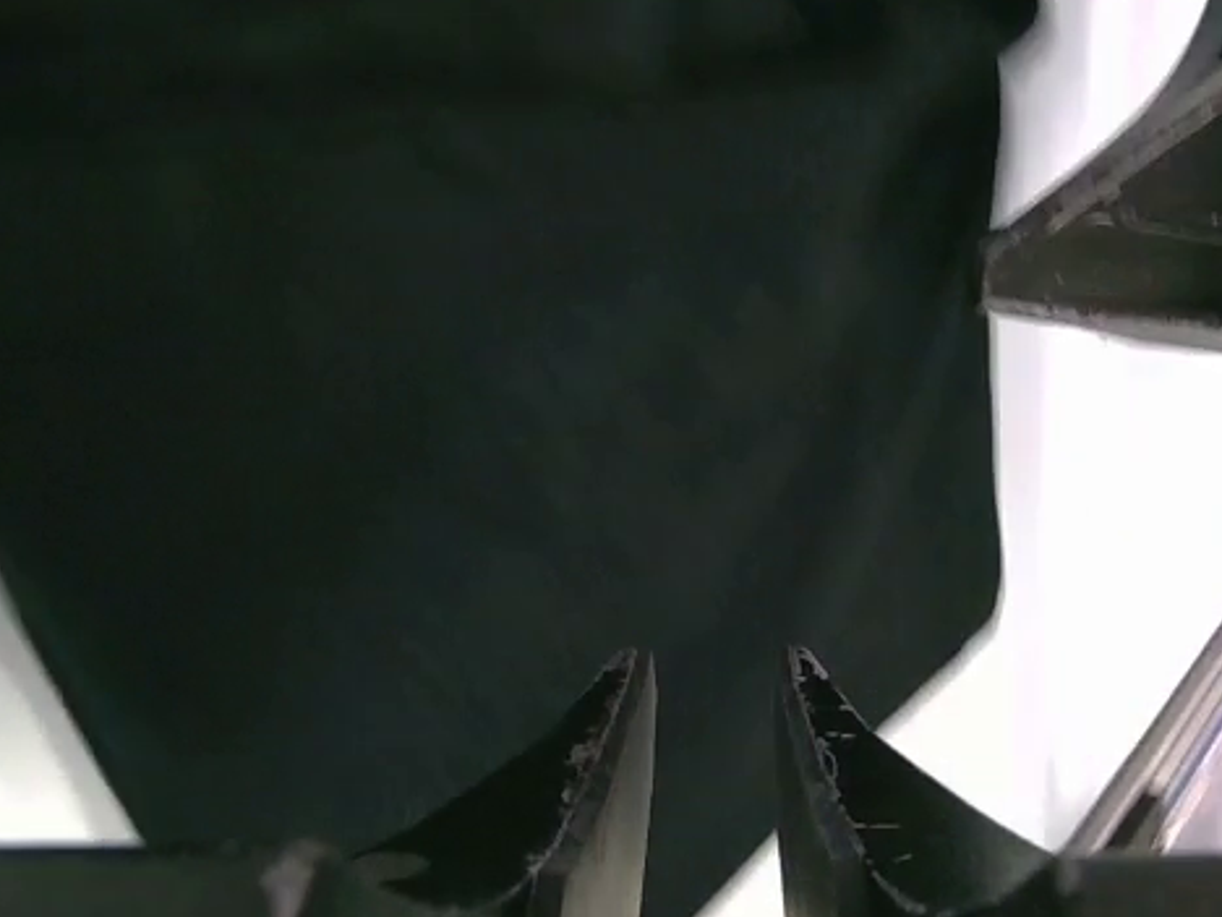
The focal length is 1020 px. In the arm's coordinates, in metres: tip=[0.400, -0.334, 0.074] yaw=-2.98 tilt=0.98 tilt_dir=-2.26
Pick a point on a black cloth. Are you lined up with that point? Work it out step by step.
Black cloth: at (447, 335)
Spot straight below the gripper: (487, 585)
Gap right in the picture ≈ -0.006 m
Gap up in the picture ≈ 0.044 m
Picture right, in the arm's axes = (cos(yaw), sin(yaw)) = (cos(-2.98), sin(-2.98)) = (-0.987, -0.161)
Picture up, in the arm's axes = (-sin(yaw), cos(yaw)) = (0.161, -0.987)
Move = gap right × picture right + gap up × picture up = -0.006 × (-0.987, -0.161) + 0.044 × (0.161, -0.987) = (0.013, -0.042) m
New position = tip + move = (0.400, -0.334) + (0.013, -0.042) = (0.413, -0.376) m
Length of the move = √(0.013² + (-0.042)²) = 0.044 m
Lined up (within 0.02 m)? 0.044 ≥ 0.02, so no
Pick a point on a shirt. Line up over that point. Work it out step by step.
Shirt: at (528, 390)
Spot straight below the gripper: (487, 585)
Gap right in the picture ≈ 0.009 m
Gap up in the picture ≈ 0.033 m
Picture right, in the arm's axes = (cos(yaw), sin(yaw)) = (cos(-2.98), sin(-2.98)) = (-0.987, -0.161)
Picture up, in the arm's axes = (-sin(yaw), cos(yaw)) = (0.161, -0.987)
Move = gap right × picture right + gap up × picture up = 0.009 × (-0.987, -0.161) + 0.033 × (0.161, -0.987) = (-0.004, -0.034) m
New position = tip + move = (0.400, -0.334) + (-0.004, -0.034) = (0.396, -0.368) m
Length of the move = √((-0.004)² + (-0.034)²) = 0.034 m
Lined up already (within 0.02 m)? 0.034 ≥ 0.02, so no
